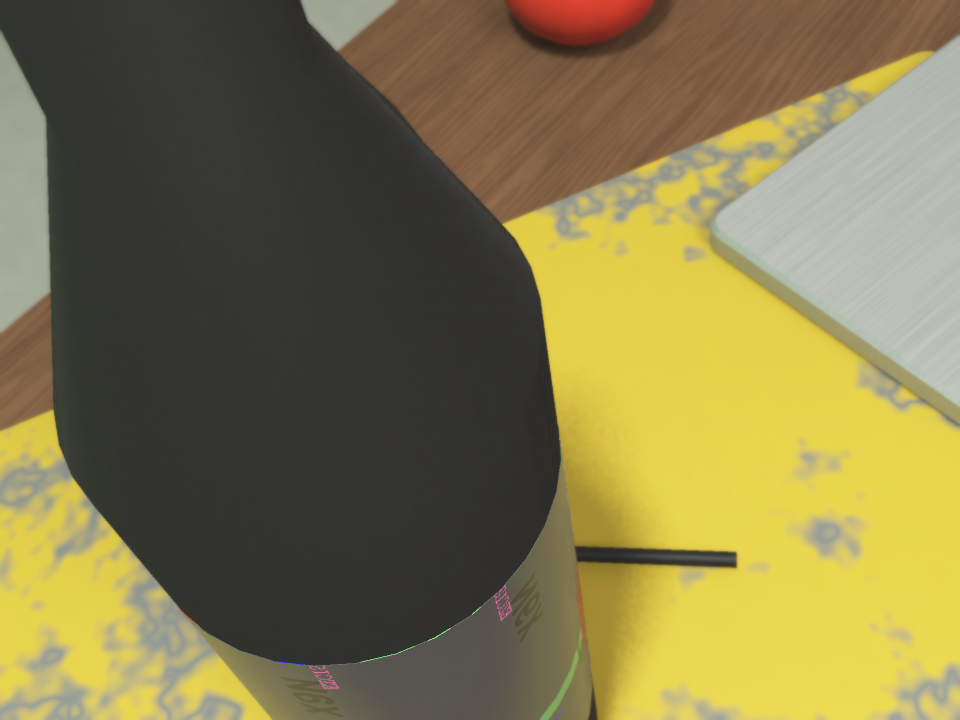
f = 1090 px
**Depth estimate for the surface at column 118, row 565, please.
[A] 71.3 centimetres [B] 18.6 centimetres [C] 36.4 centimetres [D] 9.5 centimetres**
C

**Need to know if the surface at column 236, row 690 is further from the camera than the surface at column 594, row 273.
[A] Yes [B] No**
B

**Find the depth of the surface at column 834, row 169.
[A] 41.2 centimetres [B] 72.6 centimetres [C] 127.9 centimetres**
A

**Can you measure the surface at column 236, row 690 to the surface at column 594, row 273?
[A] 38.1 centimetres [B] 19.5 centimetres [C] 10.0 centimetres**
B

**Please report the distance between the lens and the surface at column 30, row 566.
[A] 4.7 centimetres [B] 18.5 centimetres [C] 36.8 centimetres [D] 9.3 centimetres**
C

